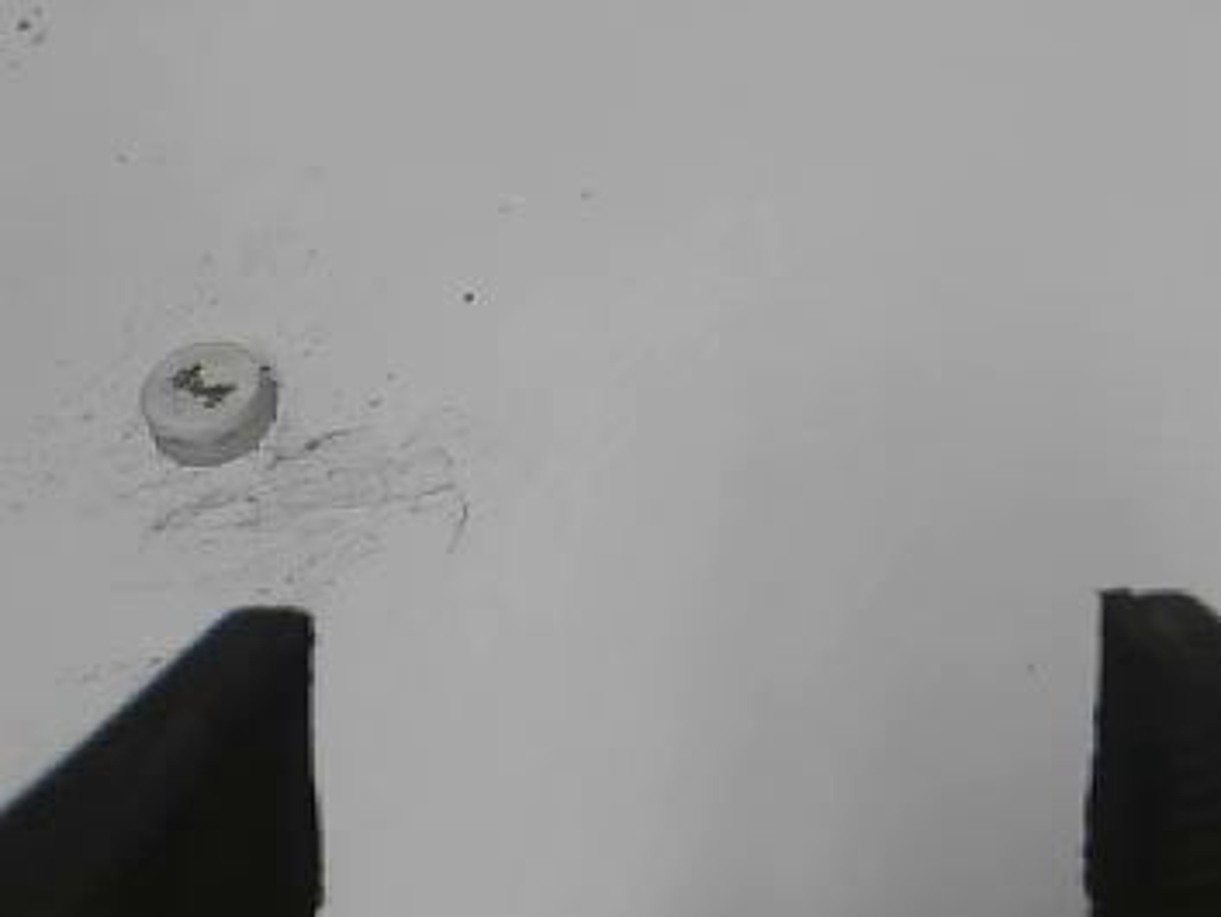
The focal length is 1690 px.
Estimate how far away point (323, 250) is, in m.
0.44
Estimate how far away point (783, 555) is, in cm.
38.5
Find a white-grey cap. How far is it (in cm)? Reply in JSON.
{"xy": [209, 399], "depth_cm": 39.9}
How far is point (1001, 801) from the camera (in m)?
0.35
